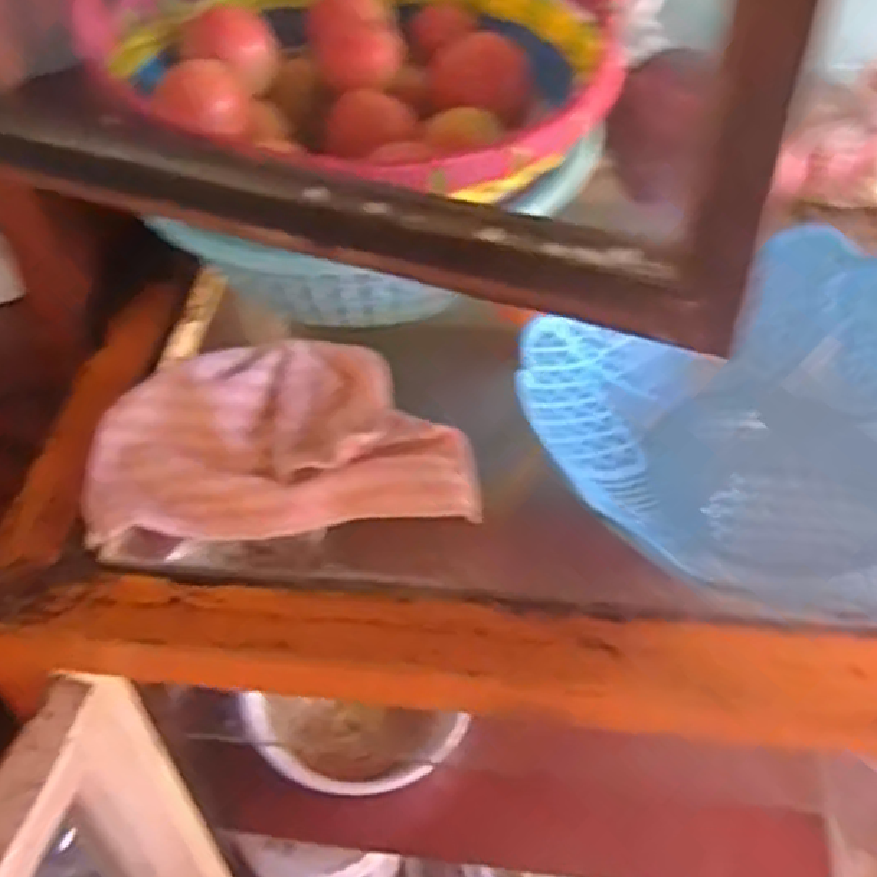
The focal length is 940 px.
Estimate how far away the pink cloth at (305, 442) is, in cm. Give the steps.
Opposite edges: (81, 495), (474, 457)
Actual size ≈ 24.3 cm
Size in pixels = √((474 - 81)² + (495 - 457)²) = 395 px
Depth = focal length × actual size / size in pixels = 940 × 24.3 / 395 = 57.8 cm
